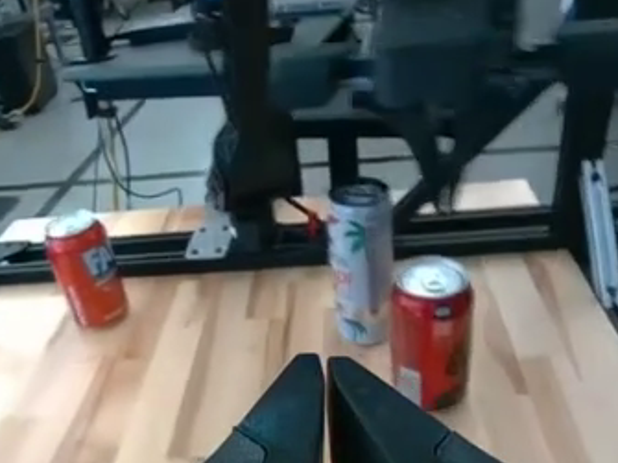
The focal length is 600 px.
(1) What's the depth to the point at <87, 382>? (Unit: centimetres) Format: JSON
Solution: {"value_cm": 57.3}
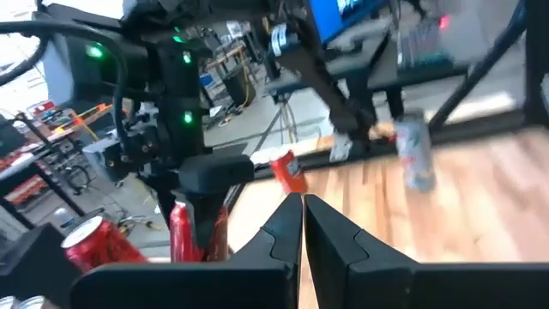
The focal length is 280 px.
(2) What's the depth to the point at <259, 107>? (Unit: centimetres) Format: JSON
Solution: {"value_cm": 426.6}
